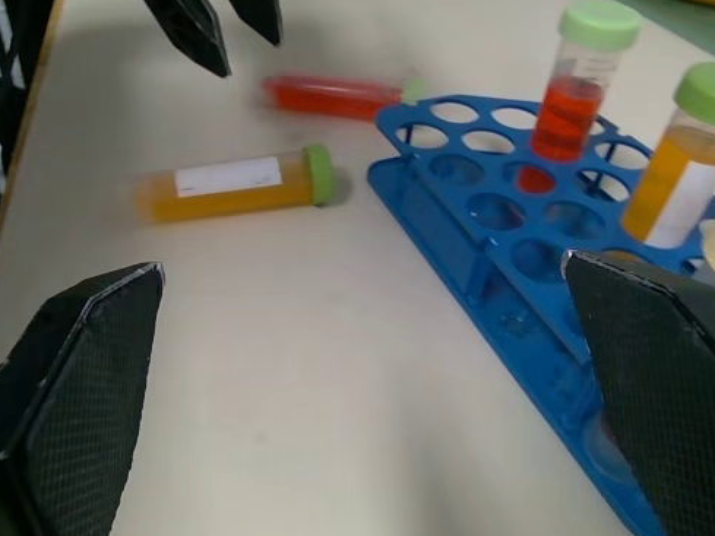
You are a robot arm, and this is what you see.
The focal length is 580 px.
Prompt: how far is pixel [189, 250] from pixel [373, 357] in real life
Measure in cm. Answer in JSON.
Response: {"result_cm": 11.3}

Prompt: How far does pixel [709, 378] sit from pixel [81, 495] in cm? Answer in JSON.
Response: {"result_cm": 7.3}

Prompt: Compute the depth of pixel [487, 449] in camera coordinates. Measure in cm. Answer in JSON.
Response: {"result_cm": 23.4}

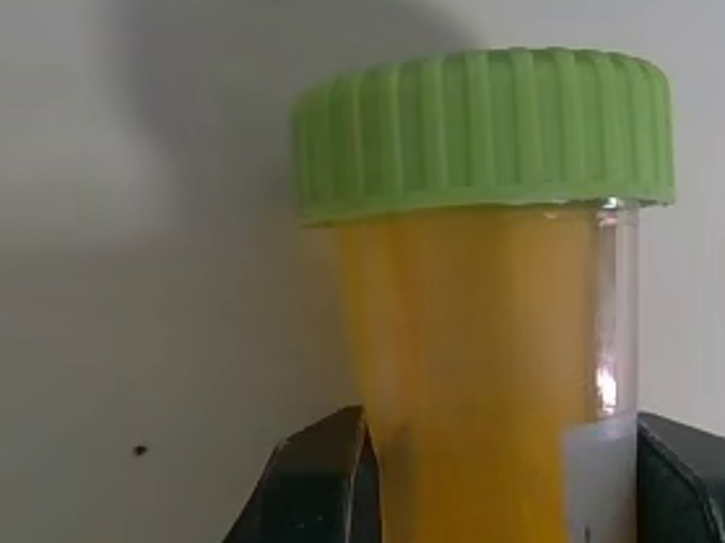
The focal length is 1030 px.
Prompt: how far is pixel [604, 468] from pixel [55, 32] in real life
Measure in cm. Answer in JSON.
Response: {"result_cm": 6.5}

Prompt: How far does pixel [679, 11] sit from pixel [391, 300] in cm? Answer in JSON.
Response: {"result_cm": 5.8}

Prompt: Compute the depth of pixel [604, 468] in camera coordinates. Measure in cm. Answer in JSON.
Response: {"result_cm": 8.5}

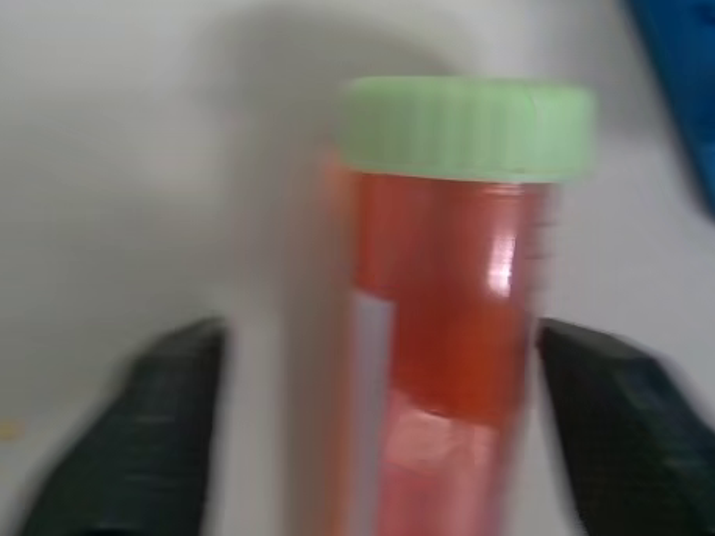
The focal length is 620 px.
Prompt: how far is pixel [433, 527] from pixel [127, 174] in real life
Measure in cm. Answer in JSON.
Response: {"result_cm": 7.6}

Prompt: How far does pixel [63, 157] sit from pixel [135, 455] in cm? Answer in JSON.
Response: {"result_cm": 4.9}

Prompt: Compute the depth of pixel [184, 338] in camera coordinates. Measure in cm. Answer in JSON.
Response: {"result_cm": 9.3}

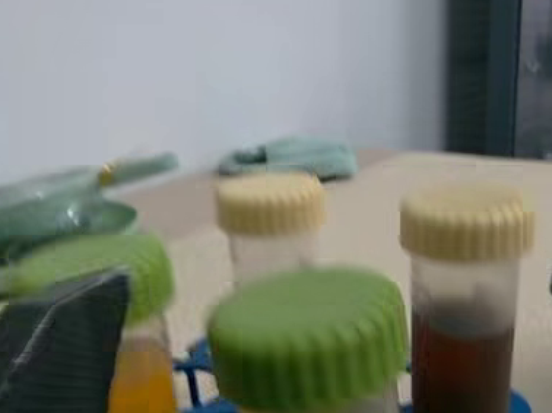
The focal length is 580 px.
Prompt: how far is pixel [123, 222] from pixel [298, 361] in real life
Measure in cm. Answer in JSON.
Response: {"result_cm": 44.9}

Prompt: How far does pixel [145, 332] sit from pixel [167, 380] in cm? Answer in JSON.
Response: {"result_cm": 1.6}

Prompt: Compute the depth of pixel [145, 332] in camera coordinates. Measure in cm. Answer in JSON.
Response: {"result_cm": 12.2}

